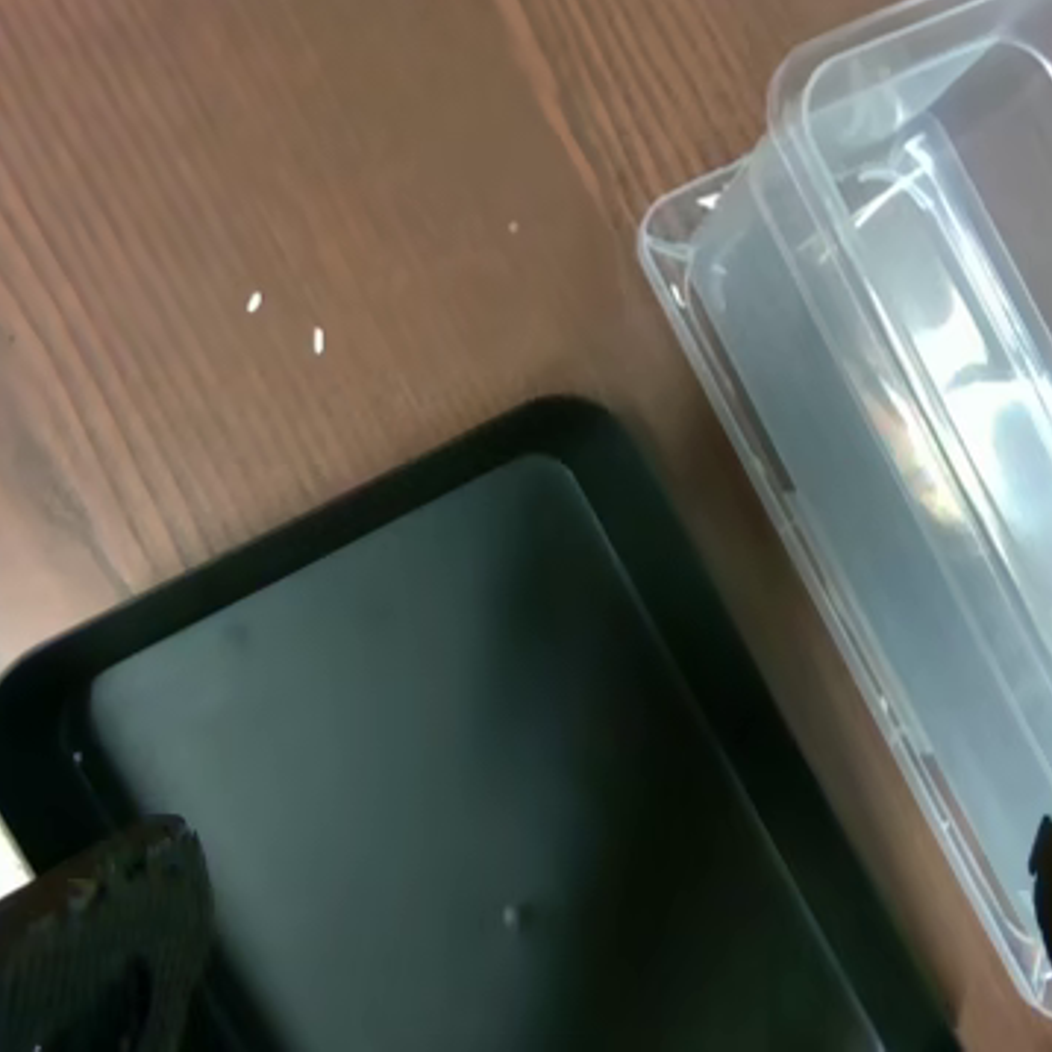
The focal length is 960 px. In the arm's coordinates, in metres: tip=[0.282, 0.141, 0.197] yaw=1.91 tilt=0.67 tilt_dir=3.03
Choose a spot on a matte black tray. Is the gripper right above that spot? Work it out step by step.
Matte black tray: pixel (436, 700)
Going straight down, the gripper lands at: (386, 721)
Offset right in the image ≈ 0.014 m
Offset up in the image ≈ 0.007 m
Image right, in the arm's axes = (cos(yaw), sin(yaw)) = (cos(1.91), sin(1.91)) = (-0.333, 0.943)
Image up, in the arm's axes = (-sin(yaw), cos(yaw)) = (-0.943, -0.333)
Move = offset right * image right + offset up * image up = 0.014 * (-0.333, 0.943) + 0.007 * (-0.943, -0.333) = (-0.011, 0.011) m
New position = tip + move = (0.282, 0.141) + (-0.011, 0.011) = (0.271, 0.152) m
Length of the move = sqrt((-0.011)^2 + 0.011^2) = 0.016 m
Lined up (within 0.02 m)? 0.016 < 0.02, so yes
